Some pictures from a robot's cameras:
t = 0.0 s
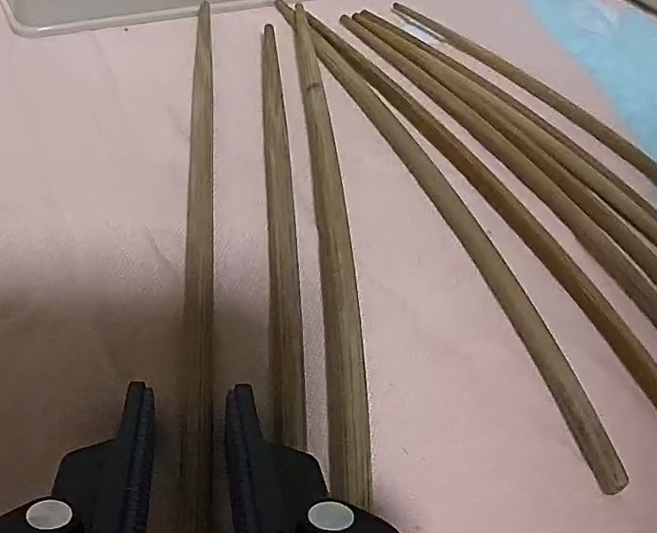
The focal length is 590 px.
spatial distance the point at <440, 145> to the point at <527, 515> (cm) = 13
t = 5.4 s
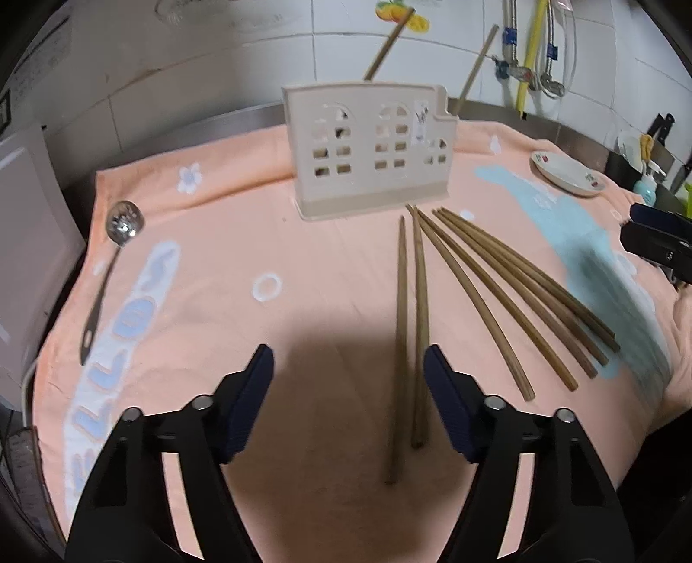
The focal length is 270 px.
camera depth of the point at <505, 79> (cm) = 36
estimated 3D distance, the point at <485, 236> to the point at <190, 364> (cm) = 29
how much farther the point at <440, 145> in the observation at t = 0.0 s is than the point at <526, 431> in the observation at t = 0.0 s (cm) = 7
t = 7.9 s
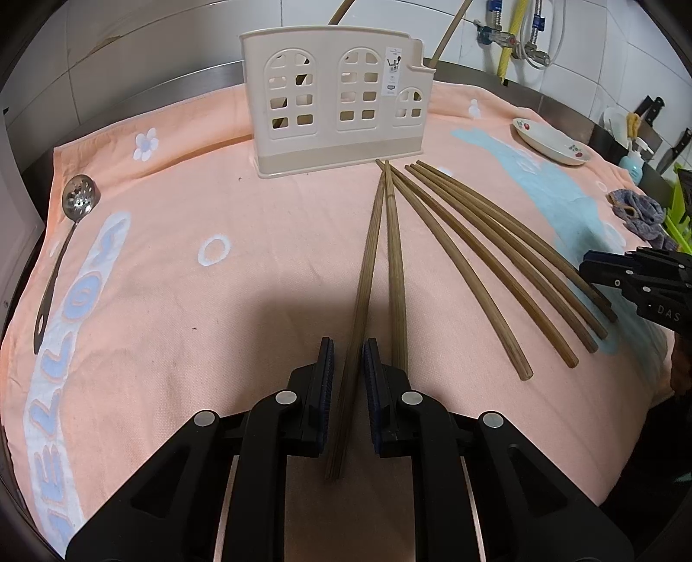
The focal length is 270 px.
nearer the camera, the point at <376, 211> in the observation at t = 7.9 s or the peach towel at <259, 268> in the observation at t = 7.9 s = peach towel at <259, 268> in the observation at t = 7.9 s
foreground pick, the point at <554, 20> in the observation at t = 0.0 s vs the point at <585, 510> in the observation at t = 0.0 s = point at <585, 510> in the observation at t = 0.0 s
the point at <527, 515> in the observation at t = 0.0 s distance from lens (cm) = 13
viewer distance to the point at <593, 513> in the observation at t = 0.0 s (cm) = 13
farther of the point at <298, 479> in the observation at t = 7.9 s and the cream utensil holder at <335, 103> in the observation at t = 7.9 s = cream utensil holder at <335, 103> in the observation at t = 7.9 s
